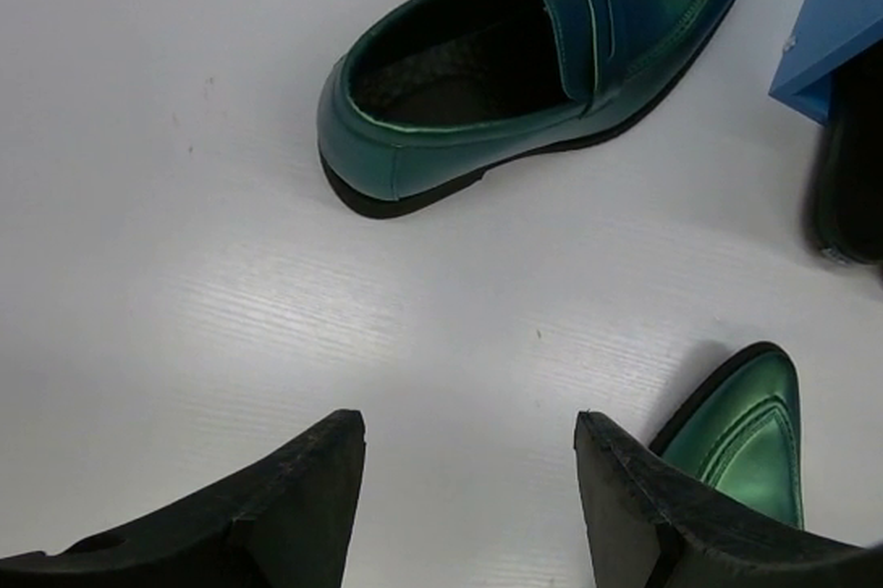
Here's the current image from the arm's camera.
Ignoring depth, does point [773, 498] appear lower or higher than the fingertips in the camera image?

lower

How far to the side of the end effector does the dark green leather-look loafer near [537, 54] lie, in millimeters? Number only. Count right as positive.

+32

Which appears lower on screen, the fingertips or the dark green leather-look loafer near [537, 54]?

the fingertips

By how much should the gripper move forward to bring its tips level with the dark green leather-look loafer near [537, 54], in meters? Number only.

0.276

